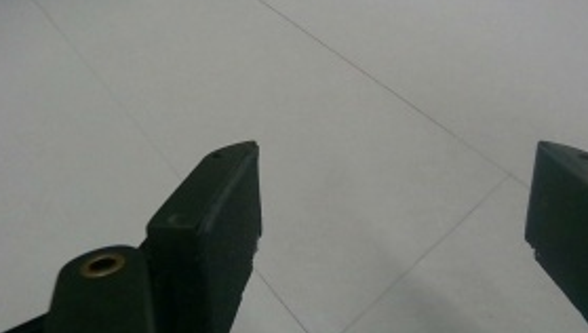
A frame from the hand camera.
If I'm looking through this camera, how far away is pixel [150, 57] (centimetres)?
Around 24cm
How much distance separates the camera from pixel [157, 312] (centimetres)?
Around 6cm
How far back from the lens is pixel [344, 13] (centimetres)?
Around 23cm
